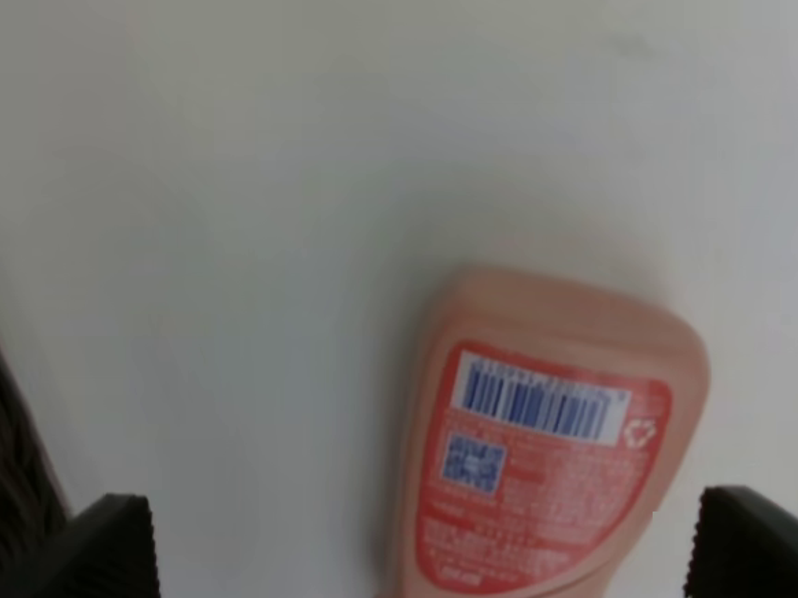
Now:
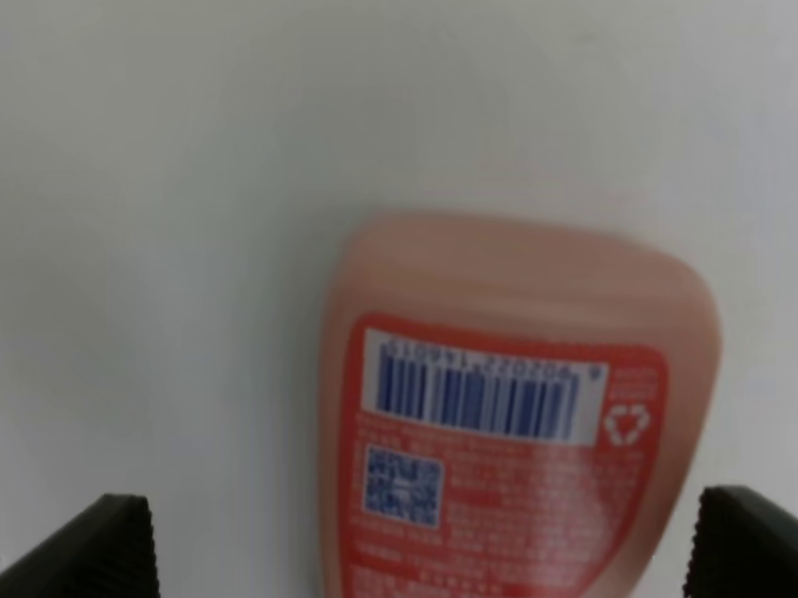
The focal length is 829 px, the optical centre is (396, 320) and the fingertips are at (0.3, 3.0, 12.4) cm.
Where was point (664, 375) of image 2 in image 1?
[669, 402]
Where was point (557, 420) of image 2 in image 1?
[591, 426]
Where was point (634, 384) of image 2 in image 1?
[647, 406]
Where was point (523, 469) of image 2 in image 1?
[562, 458]
